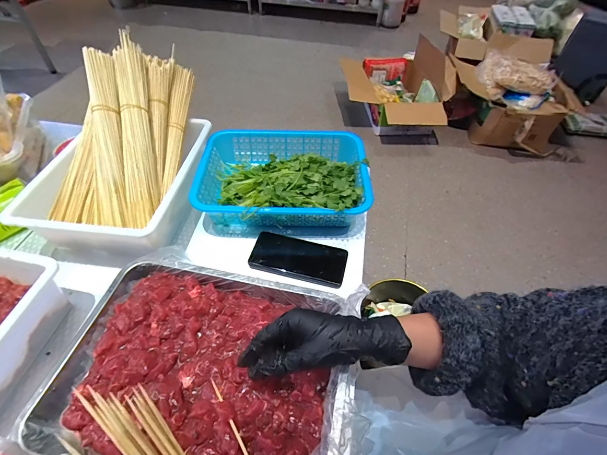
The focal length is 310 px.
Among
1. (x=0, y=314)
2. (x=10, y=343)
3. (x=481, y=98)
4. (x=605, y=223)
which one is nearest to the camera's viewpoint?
(x=10, y=343)

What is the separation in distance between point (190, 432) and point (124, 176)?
1.298 ft

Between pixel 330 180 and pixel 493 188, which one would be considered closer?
pixel 330 180

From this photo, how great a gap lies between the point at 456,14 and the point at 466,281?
215.7 cm

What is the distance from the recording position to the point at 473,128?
1865 mm

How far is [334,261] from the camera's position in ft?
1.739

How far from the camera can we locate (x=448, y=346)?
0.320 metres

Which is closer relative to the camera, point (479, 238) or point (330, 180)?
point (330, 180)

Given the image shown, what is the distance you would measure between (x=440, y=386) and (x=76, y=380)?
0.434 m

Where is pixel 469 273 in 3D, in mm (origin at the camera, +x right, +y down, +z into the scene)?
(632, 176, 1187)

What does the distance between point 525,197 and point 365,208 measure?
4.664 feet

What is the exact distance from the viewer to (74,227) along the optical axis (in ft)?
1.498

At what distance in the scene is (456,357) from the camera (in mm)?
318

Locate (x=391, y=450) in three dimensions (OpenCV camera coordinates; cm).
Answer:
(11.7, 29.6, 41.1)

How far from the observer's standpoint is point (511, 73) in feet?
5.684

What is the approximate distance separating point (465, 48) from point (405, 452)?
243.8 centimetres

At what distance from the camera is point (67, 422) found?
0.352m

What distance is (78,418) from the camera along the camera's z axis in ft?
1.158

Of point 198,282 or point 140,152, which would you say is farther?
point 140,152

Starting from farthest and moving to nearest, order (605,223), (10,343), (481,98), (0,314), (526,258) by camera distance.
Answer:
(481,98) > (605,223) > (526,258) > (0,314) > (10,343)

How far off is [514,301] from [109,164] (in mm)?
603

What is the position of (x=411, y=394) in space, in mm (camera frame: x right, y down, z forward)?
(155, 240, 446)

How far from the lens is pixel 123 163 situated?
0.520m
